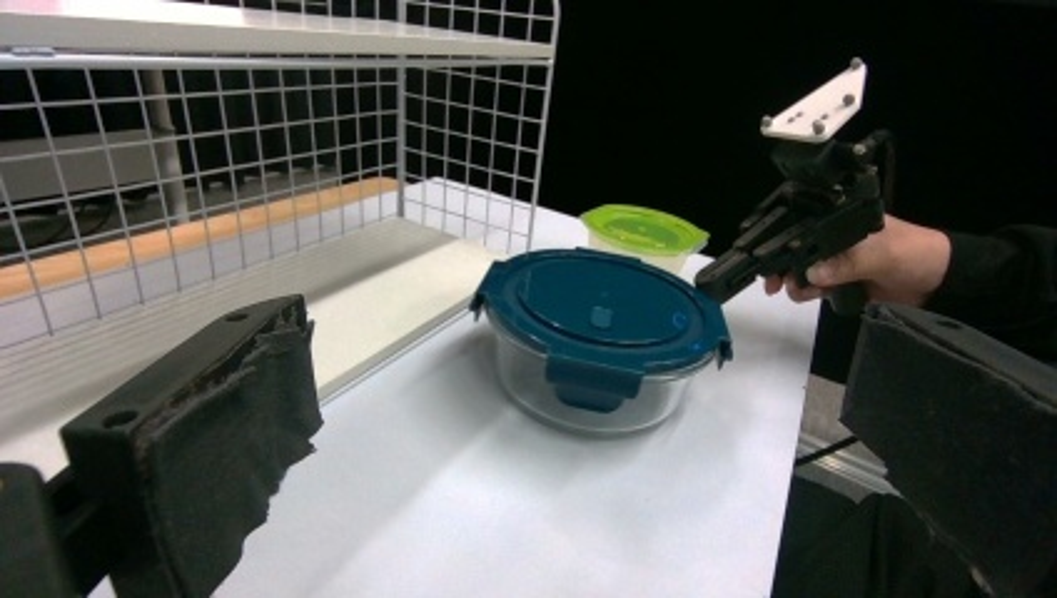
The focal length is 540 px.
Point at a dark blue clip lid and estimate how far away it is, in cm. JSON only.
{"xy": [597, 310], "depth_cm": 31.9}
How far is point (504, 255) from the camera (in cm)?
51.1
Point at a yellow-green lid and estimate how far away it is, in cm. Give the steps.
Position in the image: (644, 232)
Edges: (586, 224), (707, 236)
Apparent span = √((707 - 586)² + (236 - 224)²) = 122 px
Physical span ≈ 10.8 cm
Distance = focal length × physical span / apparent span = 540 × 10.8 / 122 = 47.8 cm
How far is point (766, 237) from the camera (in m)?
0.378
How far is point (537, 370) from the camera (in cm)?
30.7
